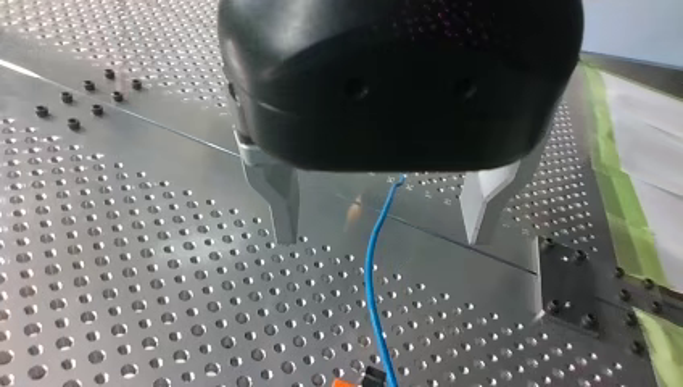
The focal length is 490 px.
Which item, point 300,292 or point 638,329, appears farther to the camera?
point 638,329

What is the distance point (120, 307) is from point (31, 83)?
271 mm

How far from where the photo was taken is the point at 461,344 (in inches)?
13.88

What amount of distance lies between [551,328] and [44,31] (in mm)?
574

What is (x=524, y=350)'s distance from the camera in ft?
1.18

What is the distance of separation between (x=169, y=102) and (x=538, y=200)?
1.289ft

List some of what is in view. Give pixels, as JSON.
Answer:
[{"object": "orange clip", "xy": [345, 386]}]

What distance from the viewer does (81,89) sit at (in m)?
0.46

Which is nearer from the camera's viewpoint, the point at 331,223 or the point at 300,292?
the point at 300,292

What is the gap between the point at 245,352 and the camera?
0.986 ft

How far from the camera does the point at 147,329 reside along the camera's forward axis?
0.29 m

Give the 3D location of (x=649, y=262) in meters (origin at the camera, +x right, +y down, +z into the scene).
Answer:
(0.304, 0.053, 0.493)

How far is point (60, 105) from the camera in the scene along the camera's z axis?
1.423 feet

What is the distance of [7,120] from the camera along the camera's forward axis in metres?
0.40

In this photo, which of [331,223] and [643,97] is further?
[643,97]

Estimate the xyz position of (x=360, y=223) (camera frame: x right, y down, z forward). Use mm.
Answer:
(11, 12, 421)

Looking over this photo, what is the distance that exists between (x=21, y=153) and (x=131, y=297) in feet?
0.54

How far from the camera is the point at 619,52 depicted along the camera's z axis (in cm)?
99.4
